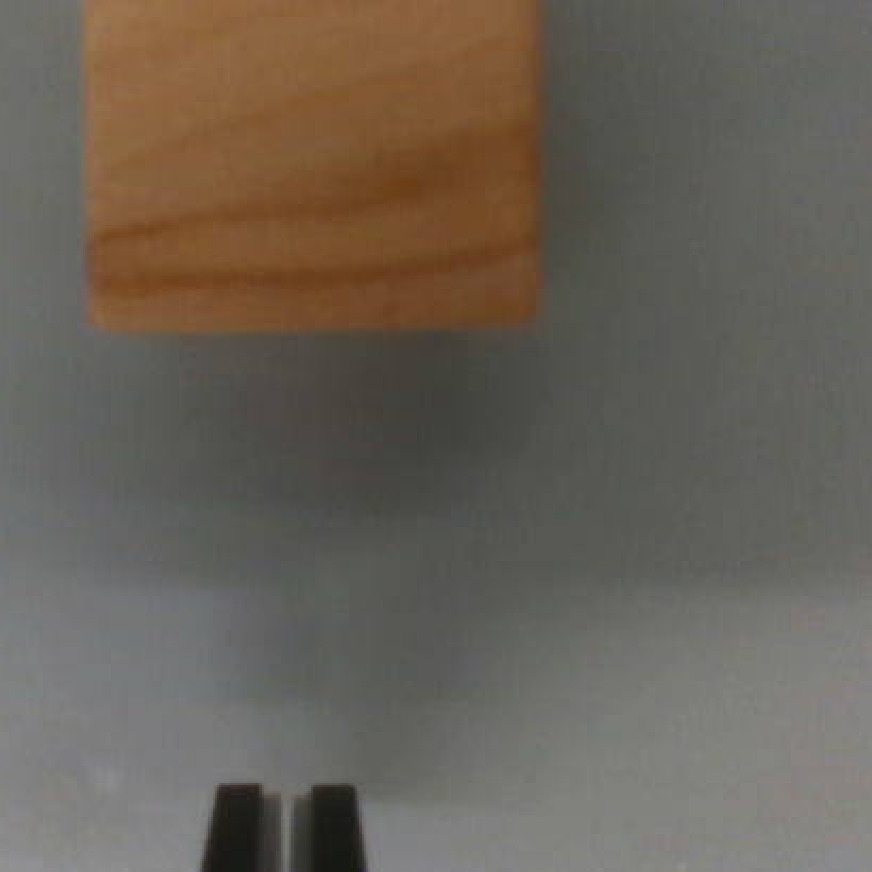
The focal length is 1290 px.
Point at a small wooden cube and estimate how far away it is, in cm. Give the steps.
Location: (311, 43)
Edge pixels: (86, 104), (539, 96)
Apparent span = sqrt((539 - 86)**2 + (104 - 96)**2) = 453 px
Physical span ~ 4.3 cm
Depth = focal length * physical span / apparent span = 1290 * 4.3 / 453 = 12.2 cm
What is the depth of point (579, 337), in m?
0.168
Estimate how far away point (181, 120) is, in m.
0.124
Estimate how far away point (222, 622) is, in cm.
17.0
